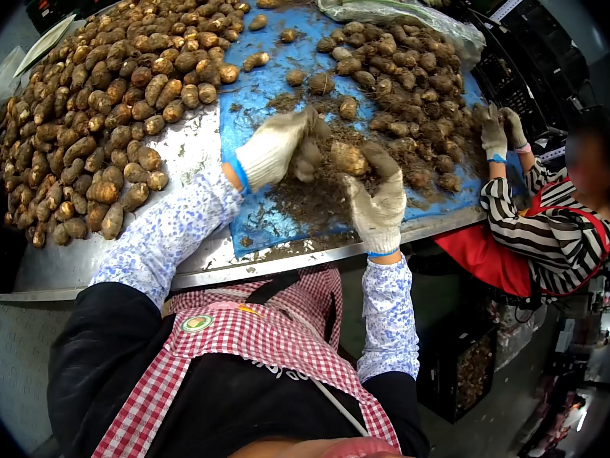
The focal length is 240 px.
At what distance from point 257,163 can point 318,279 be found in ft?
1.319

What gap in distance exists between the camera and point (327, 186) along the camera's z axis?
39.8 cm

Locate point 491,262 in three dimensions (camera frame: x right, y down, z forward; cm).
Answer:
(58.0, 10.6, 55.5)

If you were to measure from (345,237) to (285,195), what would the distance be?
12.8cm

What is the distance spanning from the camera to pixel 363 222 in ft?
0.953

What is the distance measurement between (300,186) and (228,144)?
154 mm

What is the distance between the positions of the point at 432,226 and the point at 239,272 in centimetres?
39.0

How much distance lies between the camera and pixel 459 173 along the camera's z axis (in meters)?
0.514

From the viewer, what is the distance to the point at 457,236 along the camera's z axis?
1.984 feet

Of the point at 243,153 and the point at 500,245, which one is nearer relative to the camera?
the point at 243,153

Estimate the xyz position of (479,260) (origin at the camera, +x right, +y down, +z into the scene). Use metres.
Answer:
(0.538, 0.097, 0.573)

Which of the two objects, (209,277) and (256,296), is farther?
(256,296)

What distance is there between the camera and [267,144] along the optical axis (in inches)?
10.73

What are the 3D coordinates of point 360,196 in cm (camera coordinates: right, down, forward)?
(6.8, -4.0, 28.1)

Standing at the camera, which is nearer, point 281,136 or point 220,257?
point 281,136

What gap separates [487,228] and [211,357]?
0.759 m

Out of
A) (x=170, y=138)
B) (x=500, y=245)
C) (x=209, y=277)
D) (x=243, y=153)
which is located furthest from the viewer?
(x=500, y=245)

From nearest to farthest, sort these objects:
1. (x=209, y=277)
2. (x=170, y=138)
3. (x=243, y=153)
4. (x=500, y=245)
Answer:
(x=243, y=153) < (x=209, y=277) < (x=170, y=138) < (x=500, y=245)

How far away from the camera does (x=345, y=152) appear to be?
26.4 cm

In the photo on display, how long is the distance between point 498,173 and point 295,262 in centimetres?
56.2

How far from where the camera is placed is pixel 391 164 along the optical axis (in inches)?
9.82

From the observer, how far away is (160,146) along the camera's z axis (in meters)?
0.370

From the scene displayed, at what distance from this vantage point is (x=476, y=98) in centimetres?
62.5
